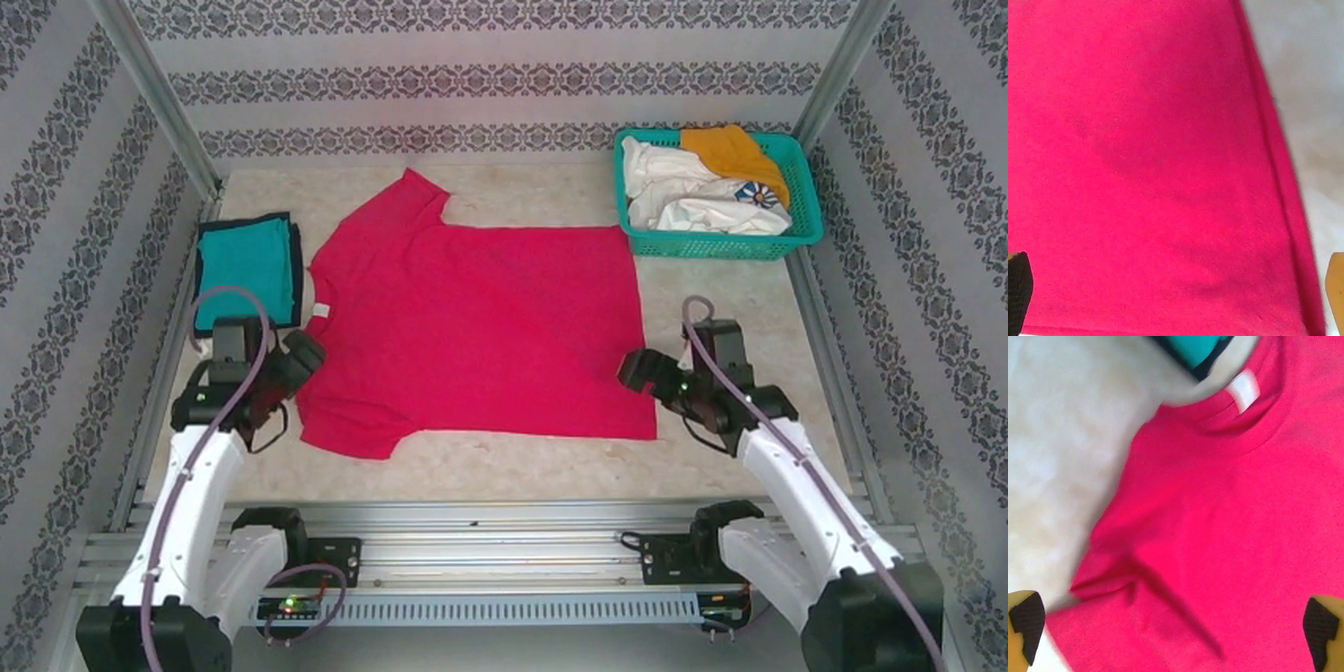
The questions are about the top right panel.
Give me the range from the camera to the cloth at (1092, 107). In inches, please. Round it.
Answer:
9 in
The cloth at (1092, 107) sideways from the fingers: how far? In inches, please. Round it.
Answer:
2 in left
